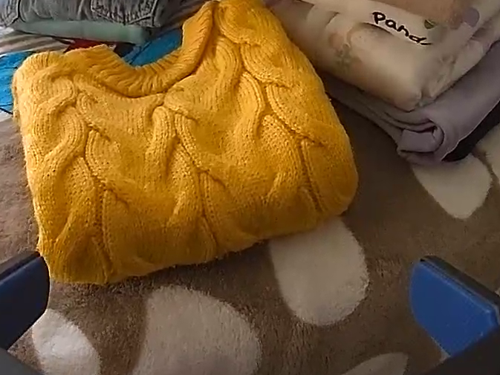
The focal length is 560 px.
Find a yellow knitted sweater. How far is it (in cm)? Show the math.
Pixel: (202, 153)
Edge pixels: (30, 186), (324, 93)
Apparent span = √((324 - 30)² + (186 - 93)²) = 308 px
Physical span ≈ 17.5 cm
Depth = focal length × physical span / apparent span = 560 × 17.5 / 308 = 31.8 cm
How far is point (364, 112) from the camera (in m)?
0.397
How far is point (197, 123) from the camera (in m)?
0.323
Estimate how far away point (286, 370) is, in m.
0.297
